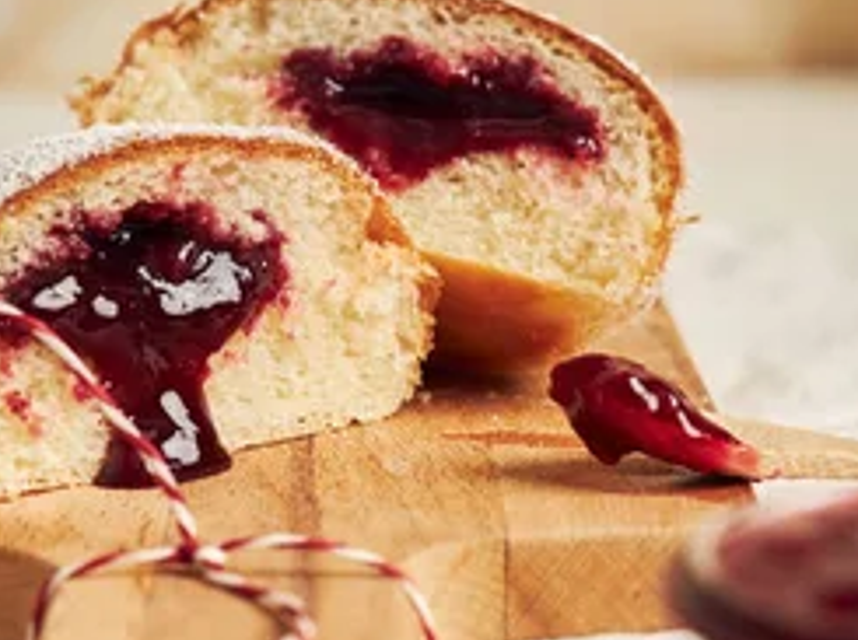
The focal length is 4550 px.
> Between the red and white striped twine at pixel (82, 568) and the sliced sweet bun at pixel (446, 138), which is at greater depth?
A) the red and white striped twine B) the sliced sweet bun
B
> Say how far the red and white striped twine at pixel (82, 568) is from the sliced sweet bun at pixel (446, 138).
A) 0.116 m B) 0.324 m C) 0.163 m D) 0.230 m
C
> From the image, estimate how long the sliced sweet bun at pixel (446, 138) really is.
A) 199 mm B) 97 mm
B
